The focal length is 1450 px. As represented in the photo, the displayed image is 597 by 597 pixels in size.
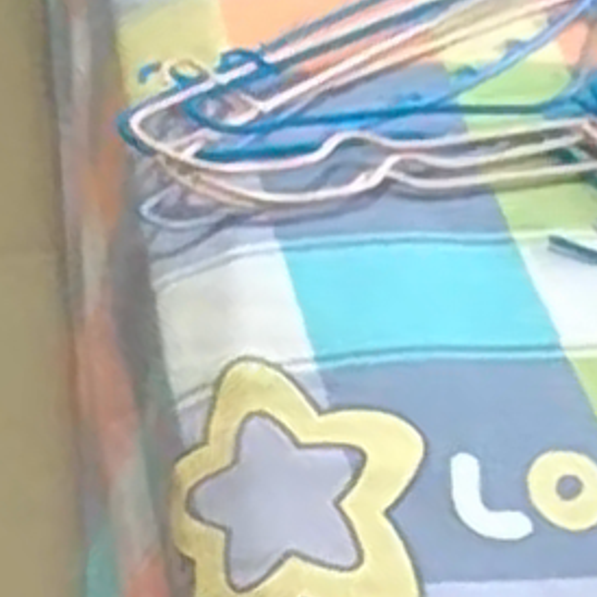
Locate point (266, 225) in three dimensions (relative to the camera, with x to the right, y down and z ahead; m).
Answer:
(-0.017, -0.039, 0.789)

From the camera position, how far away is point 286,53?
0.858 metres

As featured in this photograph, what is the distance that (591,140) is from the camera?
2.752 ft

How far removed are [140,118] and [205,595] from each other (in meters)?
0.291

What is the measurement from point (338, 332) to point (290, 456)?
0.284ft

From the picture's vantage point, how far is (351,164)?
0.816 m

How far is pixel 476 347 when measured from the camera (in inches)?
29.61

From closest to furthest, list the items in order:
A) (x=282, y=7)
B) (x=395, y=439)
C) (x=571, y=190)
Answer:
(x=395, y=439)
(x=571, y=190)
(x=282, y=7)

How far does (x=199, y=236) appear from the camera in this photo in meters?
0.788

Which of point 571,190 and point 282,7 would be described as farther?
point 282,7

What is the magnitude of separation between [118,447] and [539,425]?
294mm

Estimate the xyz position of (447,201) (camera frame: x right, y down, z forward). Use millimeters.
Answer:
(82, -53, 809)

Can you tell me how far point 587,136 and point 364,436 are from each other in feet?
0.814

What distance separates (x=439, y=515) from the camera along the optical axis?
2.205 feet

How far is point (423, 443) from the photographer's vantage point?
2.294 ft

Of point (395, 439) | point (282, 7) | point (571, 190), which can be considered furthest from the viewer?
point (282, 7)

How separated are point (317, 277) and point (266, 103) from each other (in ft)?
0.414

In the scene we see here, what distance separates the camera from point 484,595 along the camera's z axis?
647 millimetres

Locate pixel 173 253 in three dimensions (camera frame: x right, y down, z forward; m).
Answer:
(-0.068, -0.024, 0.787)

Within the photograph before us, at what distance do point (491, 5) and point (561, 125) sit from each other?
4.73 inches

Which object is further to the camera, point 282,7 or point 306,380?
point 282,7

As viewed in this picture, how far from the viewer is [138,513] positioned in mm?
857

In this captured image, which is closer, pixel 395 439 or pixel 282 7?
pixel 395 439
